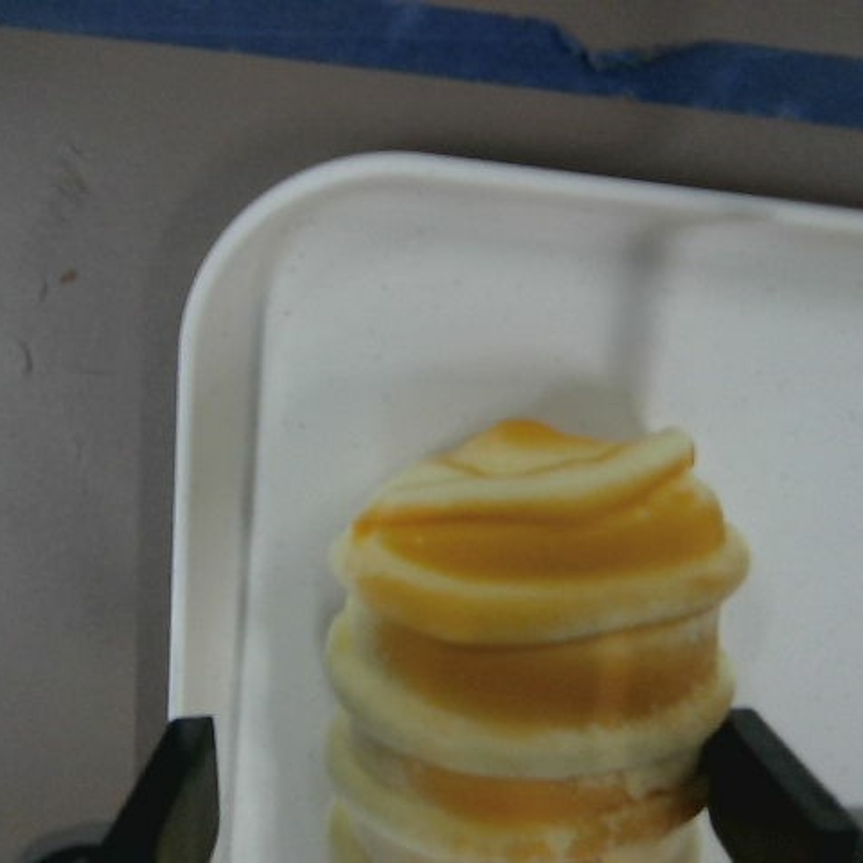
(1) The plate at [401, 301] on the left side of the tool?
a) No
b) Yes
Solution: b)
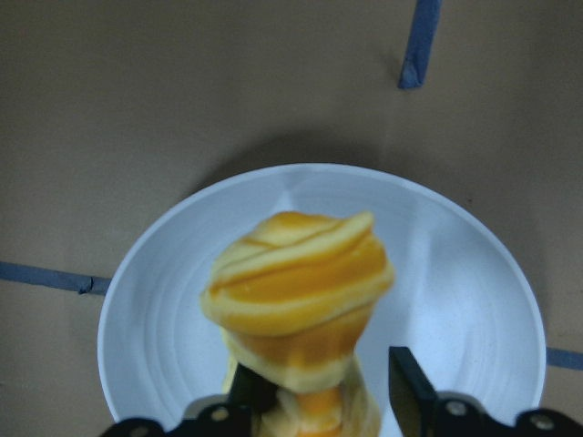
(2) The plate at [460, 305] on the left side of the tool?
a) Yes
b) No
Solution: b)
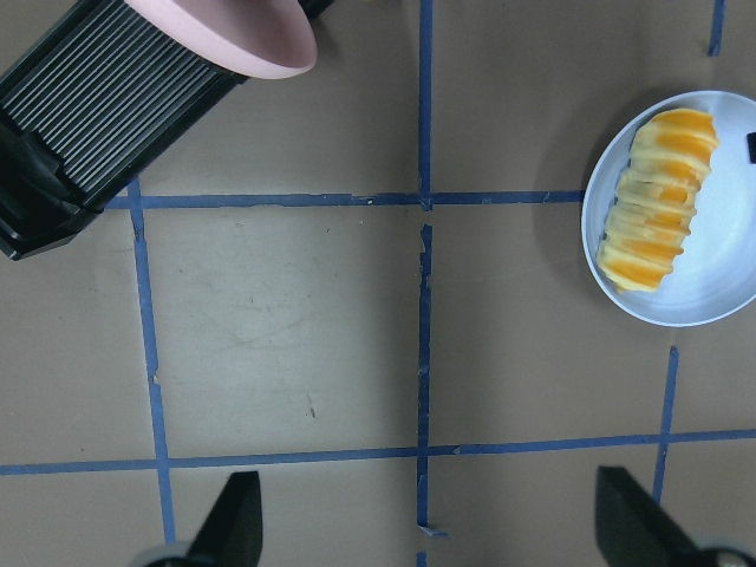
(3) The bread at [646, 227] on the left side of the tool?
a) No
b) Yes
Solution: a)
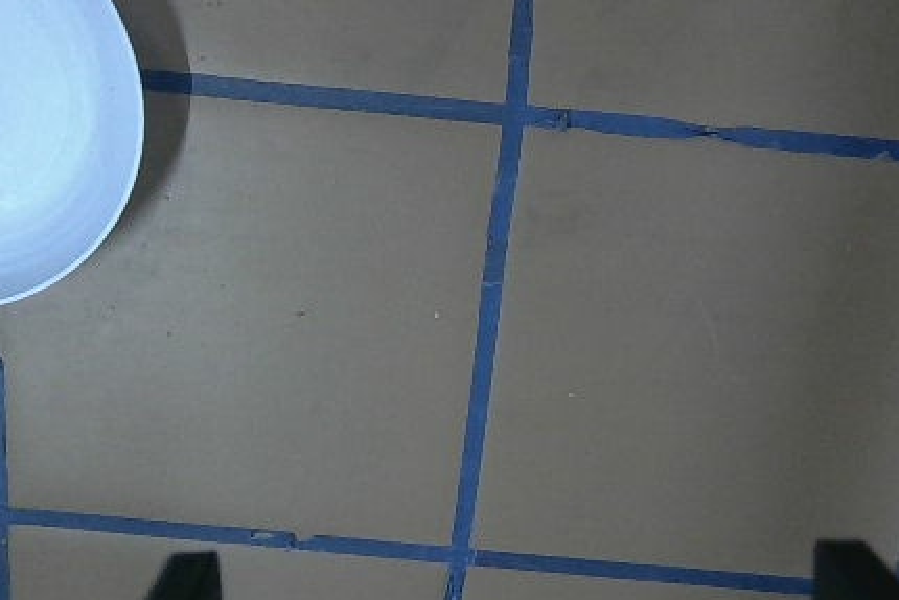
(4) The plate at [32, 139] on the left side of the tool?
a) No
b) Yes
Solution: b)
